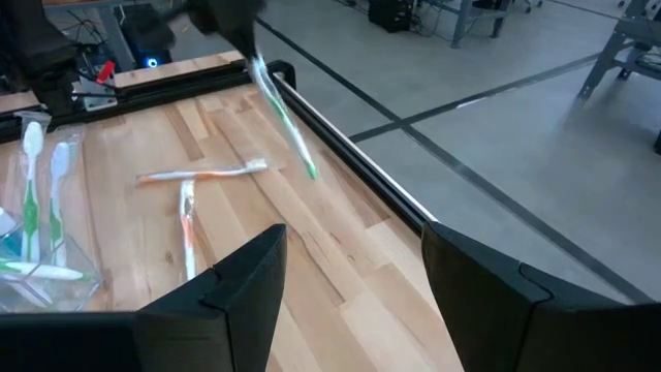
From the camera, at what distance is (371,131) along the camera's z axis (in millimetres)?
2066

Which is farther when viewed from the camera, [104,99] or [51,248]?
[104,99]

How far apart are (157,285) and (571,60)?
362.9 centimetres

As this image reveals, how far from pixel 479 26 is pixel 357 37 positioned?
1251 mm

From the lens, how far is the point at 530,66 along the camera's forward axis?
110.09 inches

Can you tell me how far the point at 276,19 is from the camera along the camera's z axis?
358.7cm

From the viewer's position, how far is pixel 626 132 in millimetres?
2123

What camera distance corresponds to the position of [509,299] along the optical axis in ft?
0.223

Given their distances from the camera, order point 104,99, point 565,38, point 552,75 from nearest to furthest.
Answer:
point 104,99 → point 552,75 → point 565,38

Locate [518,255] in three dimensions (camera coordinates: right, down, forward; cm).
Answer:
(80.8, 30.3, 141.8)

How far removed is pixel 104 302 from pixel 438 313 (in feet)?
1.154

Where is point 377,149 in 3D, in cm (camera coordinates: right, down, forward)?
(28.1, -19.8, 192.7)

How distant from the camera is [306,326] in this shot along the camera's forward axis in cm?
34.0

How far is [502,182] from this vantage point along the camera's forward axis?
5.780ft

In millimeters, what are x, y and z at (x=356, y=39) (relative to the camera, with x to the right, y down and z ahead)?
(271, -1361, 3178)

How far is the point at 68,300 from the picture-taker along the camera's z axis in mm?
354

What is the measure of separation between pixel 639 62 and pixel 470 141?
1495 mm

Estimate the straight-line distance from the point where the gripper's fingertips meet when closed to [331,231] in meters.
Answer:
0.323

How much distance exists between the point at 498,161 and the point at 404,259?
1.734m

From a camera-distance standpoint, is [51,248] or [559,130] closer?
[51,248]

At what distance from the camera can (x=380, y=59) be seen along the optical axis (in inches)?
112.14

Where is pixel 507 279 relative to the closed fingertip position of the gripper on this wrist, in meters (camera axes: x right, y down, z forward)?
(0.027, 0.001, -0.039)

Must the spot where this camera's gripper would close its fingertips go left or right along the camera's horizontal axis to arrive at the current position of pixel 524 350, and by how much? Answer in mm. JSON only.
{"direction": "right", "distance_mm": 27}

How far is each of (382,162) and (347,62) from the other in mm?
1321

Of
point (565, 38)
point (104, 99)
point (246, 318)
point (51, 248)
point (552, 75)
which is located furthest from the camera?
point (565, 38)

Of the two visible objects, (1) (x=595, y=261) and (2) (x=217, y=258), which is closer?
(2) (x=217, y=258)

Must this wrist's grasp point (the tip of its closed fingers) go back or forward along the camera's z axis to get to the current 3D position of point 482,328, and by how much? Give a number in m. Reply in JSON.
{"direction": "back", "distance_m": 0.031}
